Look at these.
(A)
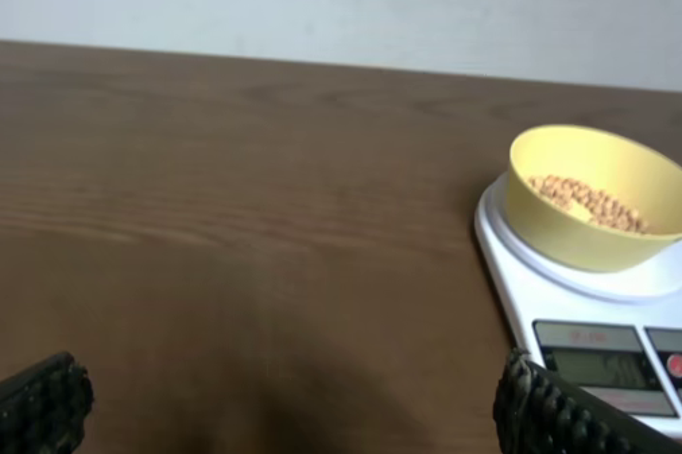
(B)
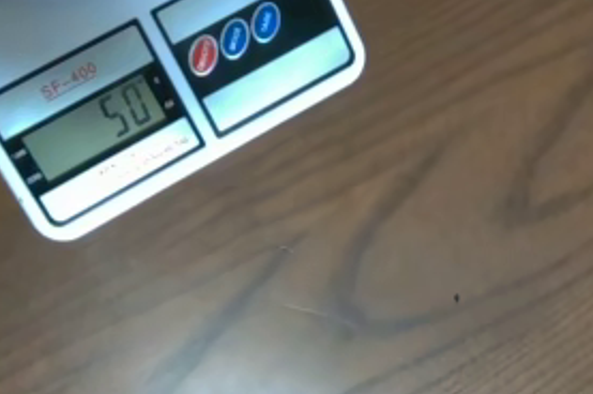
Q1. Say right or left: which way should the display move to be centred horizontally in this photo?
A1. right

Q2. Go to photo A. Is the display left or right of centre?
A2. right

